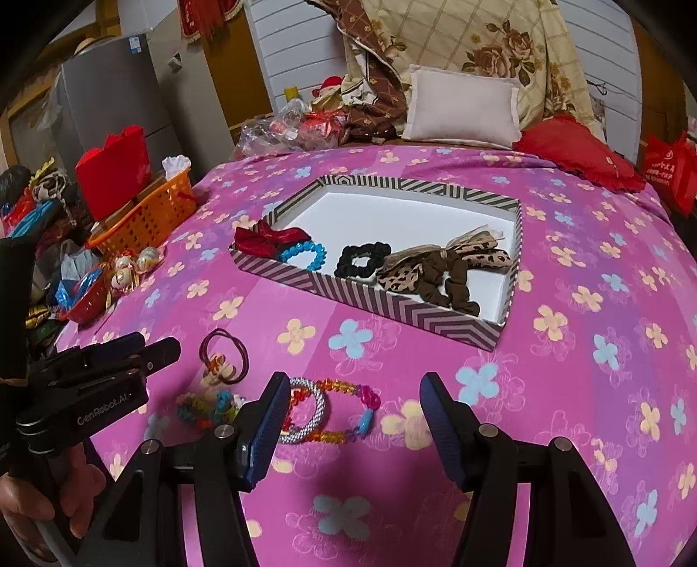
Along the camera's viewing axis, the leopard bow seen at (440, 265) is 23.9 centimeters out.
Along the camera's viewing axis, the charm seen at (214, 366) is 23.7 centimeters out.
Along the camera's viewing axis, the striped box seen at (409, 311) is 21.7 centimeters out.
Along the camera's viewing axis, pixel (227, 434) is 7.3 centimeters out.
